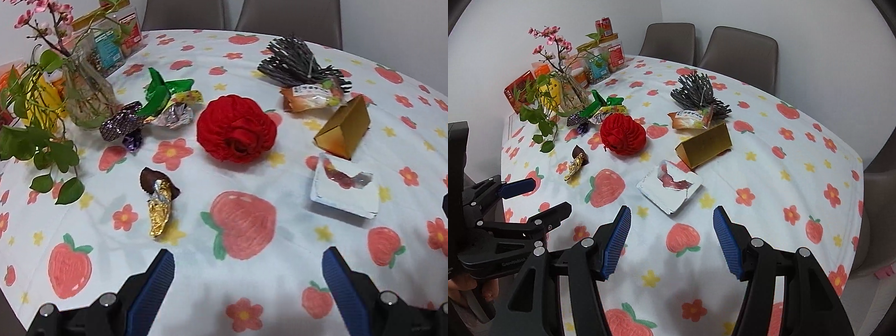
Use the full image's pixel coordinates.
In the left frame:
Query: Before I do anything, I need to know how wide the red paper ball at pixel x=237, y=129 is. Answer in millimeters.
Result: Approx. 84 millimeters.
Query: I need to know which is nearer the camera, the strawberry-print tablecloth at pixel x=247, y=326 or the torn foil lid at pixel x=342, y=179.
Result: The strawberry-print tablecloth.
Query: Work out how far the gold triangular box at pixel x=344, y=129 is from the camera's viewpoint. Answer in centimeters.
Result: Approx. 26.4 centimeters.
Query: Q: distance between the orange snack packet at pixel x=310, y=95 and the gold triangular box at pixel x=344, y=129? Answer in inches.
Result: Approx. 3.2 inches.
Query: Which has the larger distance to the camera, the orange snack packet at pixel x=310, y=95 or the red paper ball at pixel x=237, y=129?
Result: The orange snack packet.
